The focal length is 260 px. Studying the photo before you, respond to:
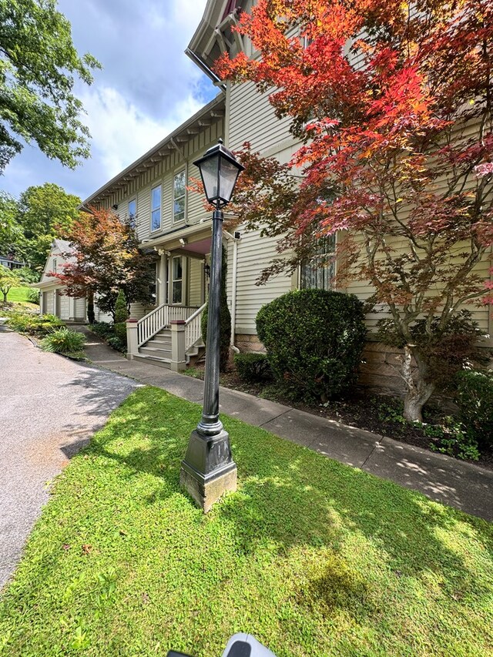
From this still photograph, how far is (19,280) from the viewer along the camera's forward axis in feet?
67.3

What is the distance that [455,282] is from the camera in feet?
10.7

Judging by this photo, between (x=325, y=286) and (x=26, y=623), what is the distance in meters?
5.73

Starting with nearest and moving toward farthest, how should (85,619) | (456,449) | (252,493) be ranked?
(85,619)
(252,493)
(456,449)

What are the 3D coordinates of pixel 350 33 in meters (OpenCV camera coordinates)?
(1.40, -3.95, 3.45)

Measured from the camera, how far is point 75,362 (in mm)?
7121

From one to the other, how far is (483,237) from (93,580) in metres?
4.49

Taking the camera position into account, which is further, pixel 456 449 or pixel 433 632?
pixel 456 449

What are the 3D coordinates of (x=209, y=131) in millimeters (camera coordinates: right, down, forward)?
(-1298, -6851, 8938)

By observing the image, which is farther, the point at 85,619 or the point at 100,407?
the point at 100,407

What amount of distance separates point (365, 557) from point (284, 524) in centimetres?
58

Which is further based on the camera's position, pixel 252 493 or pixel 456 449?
pixel 456 449

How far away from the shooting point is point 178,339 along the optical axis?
6676 millimetres

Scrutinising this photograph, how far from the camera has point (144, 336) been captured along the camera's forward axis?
327 inches

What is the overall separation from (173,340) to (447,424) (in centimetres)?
573

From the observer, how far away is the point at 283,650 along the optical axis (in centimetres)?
128

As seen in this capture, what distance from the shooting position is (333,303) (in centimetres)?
420

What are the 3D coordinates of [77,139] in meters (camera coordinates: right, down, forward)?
(-7.92, -8.84, 12.05)

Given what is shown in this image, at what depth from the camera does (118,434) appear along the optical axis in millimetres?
3279

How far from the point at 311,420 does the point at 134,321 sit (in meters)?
6.25

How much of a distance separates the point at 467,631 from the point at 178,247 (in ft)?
30.0

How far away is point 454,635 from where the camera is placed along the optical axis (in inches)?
54.2

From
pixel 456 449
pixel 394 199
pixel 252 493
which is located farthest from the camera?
pixel 394 199
